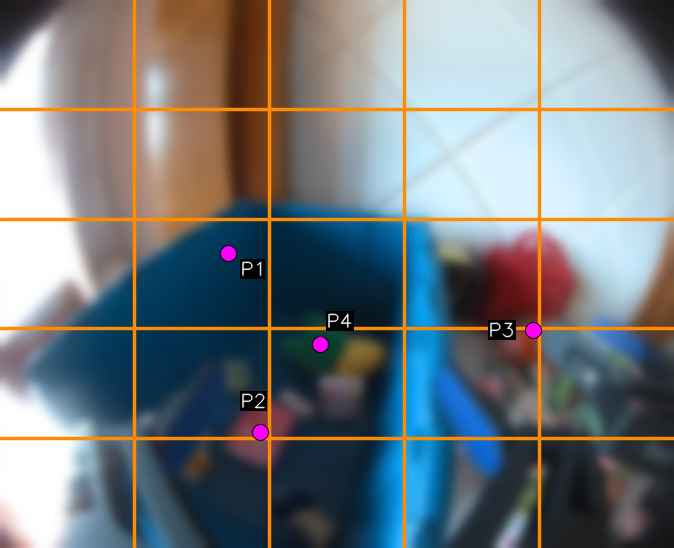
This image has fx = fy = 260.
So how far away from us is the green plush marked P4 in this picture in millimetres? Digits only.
488
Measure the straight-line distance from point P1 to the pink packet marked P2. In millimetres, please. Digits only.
341
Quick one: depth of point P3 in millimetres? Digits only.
440
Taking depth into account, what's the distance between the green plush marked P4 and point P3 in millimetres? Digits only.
467
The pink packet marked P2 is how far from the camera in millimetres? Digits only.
365
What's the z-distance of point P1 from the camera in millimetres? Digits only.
491
